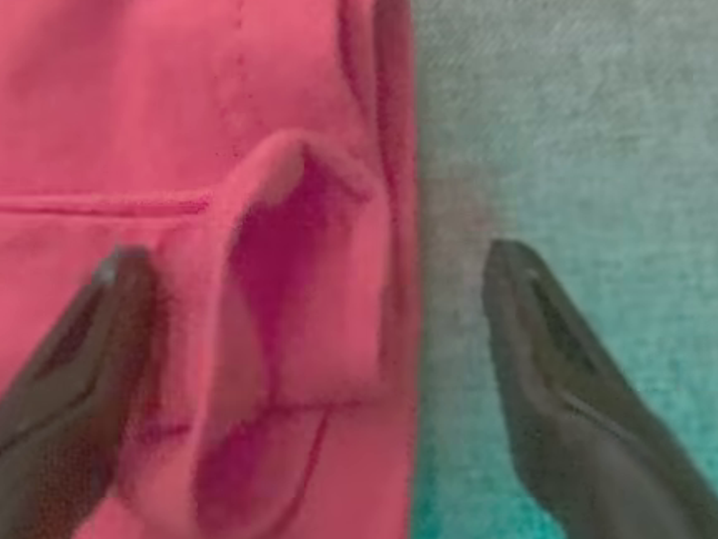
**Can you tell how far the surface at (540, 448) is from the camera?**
86 millimetres

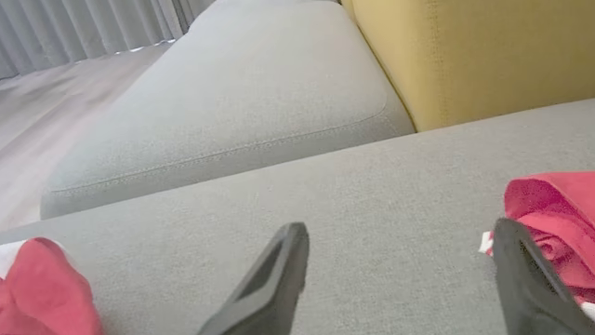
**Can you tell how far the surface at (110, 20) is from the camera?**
3836 millimetres

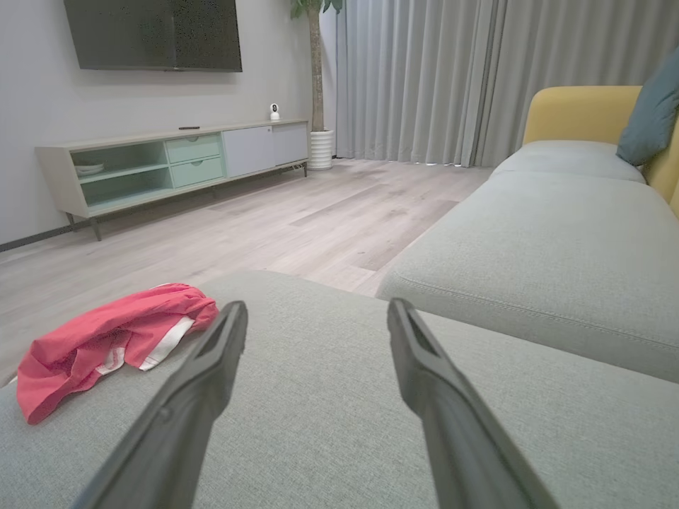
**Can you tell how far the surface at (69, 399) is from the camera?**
337 millimetres

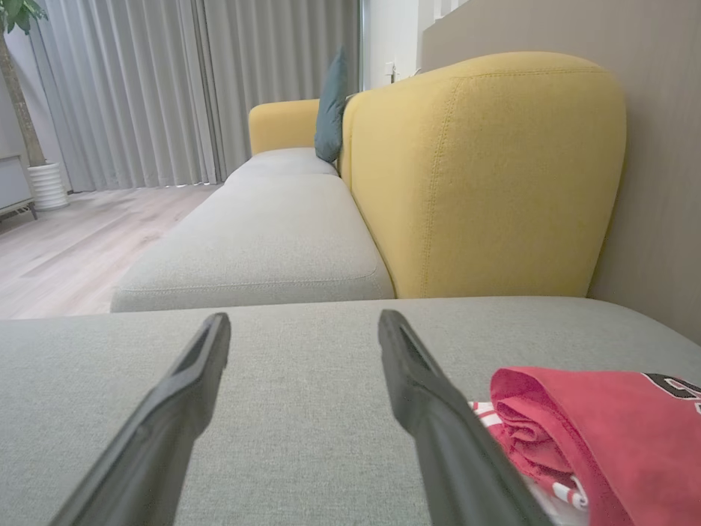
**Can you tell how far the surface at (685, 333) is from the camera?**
536 millimetres

